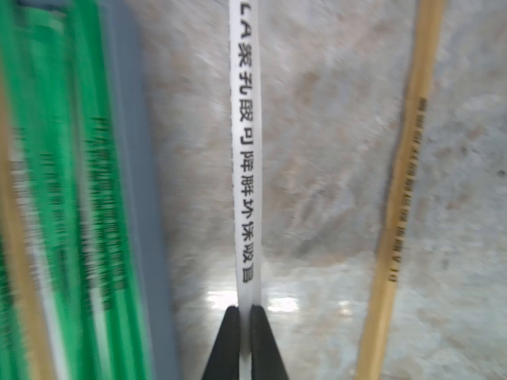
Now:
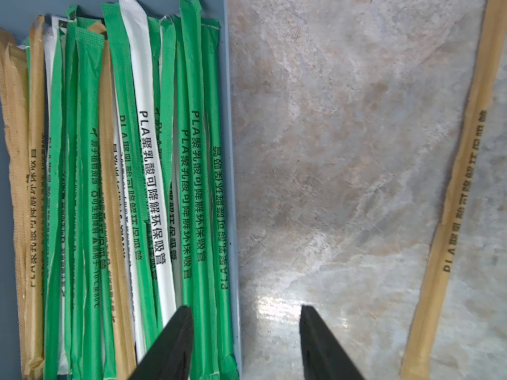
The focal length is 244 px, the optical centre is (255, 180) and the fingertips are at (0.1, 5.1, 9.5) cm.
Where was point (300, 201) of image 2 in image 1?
[232, 212]
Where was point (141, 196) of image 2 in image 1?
[50, 219]
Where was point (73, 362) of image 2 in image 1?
out of view
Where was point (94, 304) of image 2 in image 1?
[4, 347]
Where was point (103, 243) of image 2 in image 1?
[6, 277]
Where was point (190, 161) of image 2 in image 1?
[98, 177]
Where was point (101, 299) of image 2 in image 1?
[12, 340]
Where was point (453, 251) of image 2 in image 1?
[399, 258]
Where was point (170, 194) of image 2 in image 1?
[79, 215]
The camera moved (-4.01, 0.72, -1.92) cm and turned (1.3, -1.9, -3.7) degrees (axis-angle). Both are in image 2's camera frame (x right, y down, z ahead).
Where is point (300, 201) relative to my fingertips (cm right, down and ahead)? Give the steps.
Same point in image 1: (232, 212)
Lens distortion: small
With the camera's turn undone = (232, 212) rotated by (-1.3, 1.9, 3.7) degrees = (238, 216)
Disparity in x = 238 − 300 = -62 px
Pixels from centre = 238 − 255 = -17 px
Depth = (focal length × move right − pixels from centre × move ahead) ÷ disparity = (244 × (-4.01) − (-17) × (-1.92)) ÷ (-62) = (-978.44 − 32.64) ÷ (-62) = -1011.08 ÷ (-62) = 16.3 cm
Right of the camera = (x − centre x) × depth ÷ focal length = (300 − 255) × 16.3 ÷ 244 = 3.0 cm
Down from the camera = (y − centre y) × depth ÷ focal length = (201 − 180) × 16.3 ÷ 244 = 1.4 cm
From the fingertips = (right, down, depth) − fingertips = (3.0, 1.4, 16.3) − (0.1, 5.1, 9.5) = (2.9, -3.7, 6.8) cm
Between the fingers? no
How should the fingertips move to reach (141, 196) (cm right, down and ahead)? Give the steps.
Same point in image 1: (50, 219)
Lens distortion: small
With the camera's turn undone = (50, 219) rotated by (-1.3, 1.9, 3.7) degrees = (61, 211)
Disparity in x = 61 − 141 = -80 px
Pixels from centre = 61 − 255 = -194 px
Depth = (focal length × move right − pixels from centre × move ahead) ÷ disparity = (244 × (-4.01) − (-194) × (-1.92)) ÷ (-80) = (-978.44 − 372.48) ÷ (-80) = -1350.92 ÷ (-80) = 16.9 cm
Right of the camera = (x − centre x) × depth ÷ focal length = (141 − 255) × 16.9 ÷ 244 = -7.9 cm
Down from the camera = (y − centre y) × depth ÷ focal length = (196 − 180) × 16.9 ÷ 244 = 1.1 cm
From the fingertips = (right, down, depth) − fingertips = (-7.9, 1.1, 16.9) − (0.1, 5.1, 9.5) = (-8.0, -4.0, 7.4) cm
Between the fingers? no
